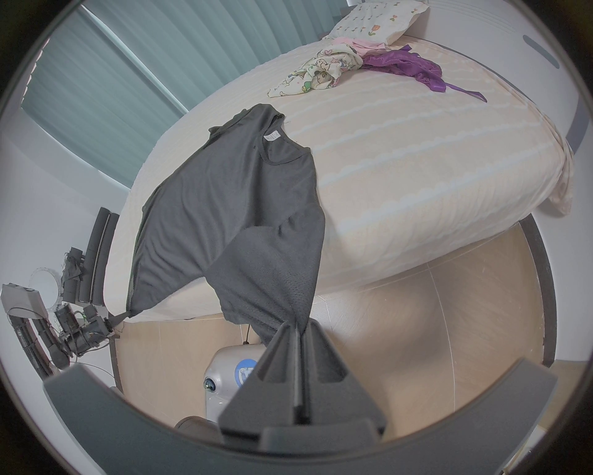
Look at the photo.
**Need depth of the spot at 387,213 from the camera. Measure in centimeters. Number only.**
18

**How much is the distance from the spot at 396,259 to the spot at 247,168, in centimeters? Number only.**
30

**Given the spot at 247,168 and the spot at 396,259, return the one farther from the camera.**
spot at 247,168

**Next, the distance between the spot at 158,306 and the spot at 387,213. Measure in centimeters. Number only.**
52

**I want the one farther from the camera, the spot at 311,110 or the spot at 369,158.**
spot at 311,110

**How far away does the spot at 375,325 sit from the point where this was shot, in centimeters? Number only.**
49

